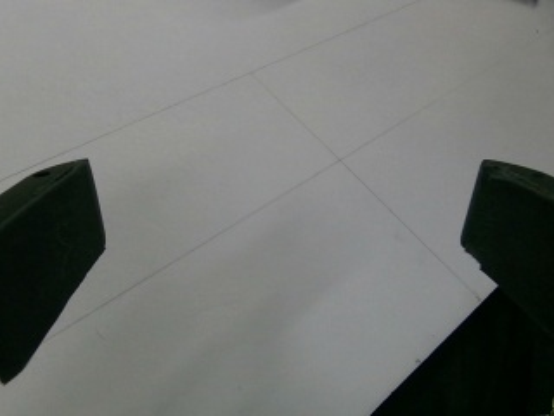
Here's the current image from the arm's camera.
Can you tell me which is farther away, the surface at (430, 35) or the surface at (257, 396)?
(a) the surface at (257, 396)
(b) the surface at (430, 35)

(b) the surface at (430, 35)

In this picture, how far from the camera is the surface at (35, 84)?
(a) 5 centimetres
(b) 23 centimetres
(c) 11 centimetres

(b) 23 centimetres

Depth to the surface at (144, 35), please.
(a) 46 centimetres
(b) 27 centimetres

(b) 27 centimetres

